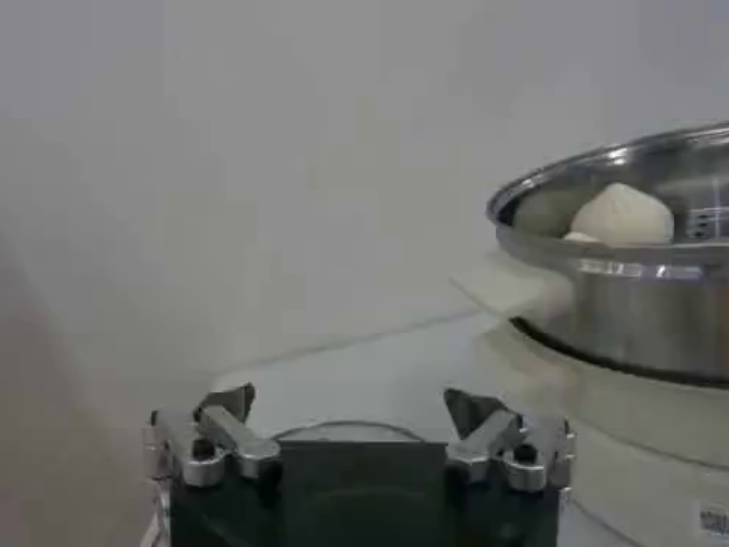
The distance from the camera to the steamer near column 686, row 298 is 23.2cm.
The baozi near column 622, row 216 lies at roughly 40.6cm from the camera.
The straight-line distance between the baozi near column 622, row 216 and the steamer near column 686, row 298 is 19.3cm.
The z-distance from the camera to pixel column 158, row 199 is 62.4cm.
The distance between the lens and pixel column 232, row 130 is 60.0cm.
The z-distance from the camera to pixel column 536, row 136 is 62.0cm.
